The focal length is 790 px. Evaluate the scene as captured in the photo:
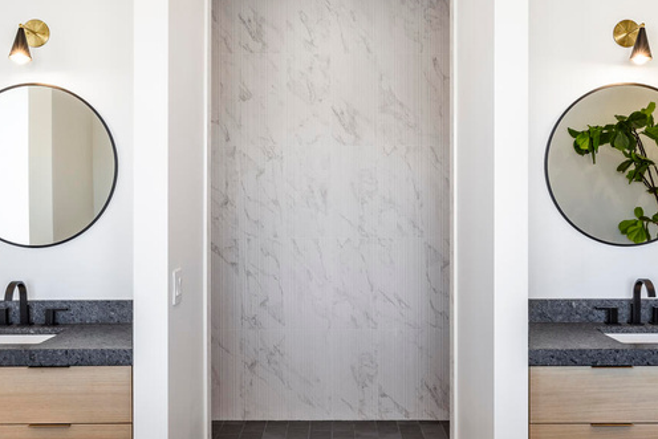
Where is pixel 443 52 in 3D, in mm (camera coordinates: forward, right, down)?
(4366, 638, -928)

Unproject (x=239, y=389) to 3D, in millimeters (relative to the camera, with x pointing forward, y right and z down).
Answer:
(4368, -495, 939)

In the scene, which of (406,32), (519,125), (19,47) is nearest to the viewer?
(519,125)

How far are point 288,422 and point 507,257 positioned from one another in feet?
7.14

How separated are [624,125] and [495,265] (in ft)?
3.46

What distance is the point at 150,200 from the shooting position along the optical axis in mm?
2549

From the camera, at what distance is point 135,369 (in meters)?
2.57

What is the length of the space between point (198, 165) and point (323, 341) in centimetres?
161

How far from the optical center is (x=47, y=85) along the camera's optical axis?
10.5 feet

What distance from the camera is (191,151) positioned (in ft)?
9.77

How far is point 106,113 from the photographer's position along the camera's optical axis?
3.20 meters

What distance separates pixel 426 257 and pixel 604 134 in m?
1.41

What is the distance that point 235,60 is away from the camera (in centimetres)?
436

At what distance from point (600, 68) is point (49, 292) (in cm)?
241

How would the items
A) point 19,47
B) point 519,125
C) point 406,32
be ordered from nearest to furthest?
1. point 519,125
2. point 19,47
3. point 406,32

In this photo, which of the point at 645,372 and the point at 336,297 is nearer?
the point at 645,372

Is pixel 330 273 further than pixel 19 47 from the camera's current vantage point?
Yes

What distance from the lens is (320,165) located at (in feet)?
14.3

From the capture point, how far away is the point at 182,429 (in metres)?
2.80

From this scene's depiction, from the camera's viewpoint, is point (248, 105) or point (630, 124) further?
point (248, 105)

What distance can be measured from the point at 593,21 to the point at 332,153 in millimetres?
1634

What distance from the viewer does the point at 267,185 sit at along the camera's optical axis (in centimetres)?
436

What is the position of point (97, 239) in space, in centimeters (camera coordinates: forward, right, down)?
(320, -94, 8)
